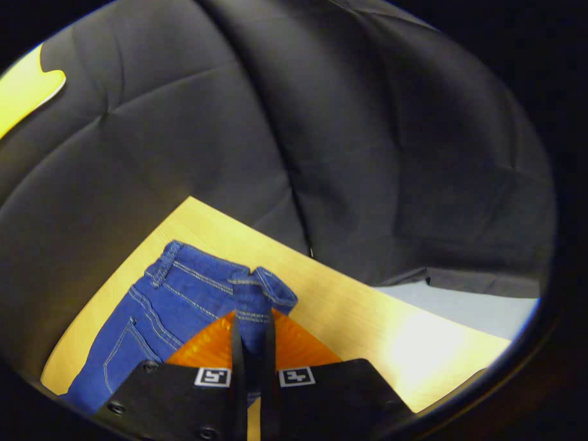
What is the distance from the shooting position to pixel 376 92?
29.0cm

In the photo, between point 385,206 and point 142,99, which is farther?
point 385,206

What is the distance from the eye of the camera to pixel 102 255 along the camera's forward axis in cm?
21.2

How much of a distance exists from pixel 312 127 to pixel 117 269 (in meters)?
0.472

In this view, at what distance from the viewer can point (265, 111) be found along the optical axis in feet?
1.286

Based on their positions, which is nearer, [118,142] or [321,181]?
[118,142]

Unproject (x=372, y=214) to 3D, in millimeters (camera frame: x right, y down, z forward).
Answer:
(210, -18, 521)

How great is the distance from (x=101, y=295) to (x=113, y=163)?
24.3 cm

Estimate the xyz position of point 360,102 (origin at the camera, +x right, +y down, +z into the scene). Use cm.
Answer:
(13.8, -24.3, 31.5)

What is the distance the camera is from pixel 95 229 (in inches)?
7.61

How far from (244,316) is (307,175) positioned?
1.365ft

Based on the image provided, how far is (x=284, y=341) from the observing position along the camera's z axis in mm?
93

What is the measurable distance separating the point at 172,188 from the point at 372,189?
1.388ft

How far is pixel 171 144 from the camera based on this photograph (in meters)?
0.262

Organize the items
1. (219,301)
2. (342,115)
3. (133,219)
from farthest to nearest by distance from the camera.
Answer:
(342,115) > (133,219) > (219,301)

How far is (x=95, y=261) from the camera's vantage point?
0.663ft

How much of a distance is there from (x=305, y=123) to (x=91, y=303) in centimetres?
55.8

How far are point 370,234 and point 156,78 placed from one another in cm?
63.5

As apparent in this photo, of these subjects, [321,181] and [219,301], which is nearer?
[219,301]

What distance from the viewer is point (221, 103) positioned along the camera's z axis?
309mm

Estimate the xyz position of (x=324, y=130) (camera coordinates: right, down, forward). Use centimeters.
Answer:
(7.1, -20.3, 38.1)

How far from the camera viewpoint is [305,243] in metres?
0.668

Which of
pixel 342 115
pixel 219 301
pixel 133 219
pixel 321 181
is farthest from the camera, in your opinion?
pixel 321 181
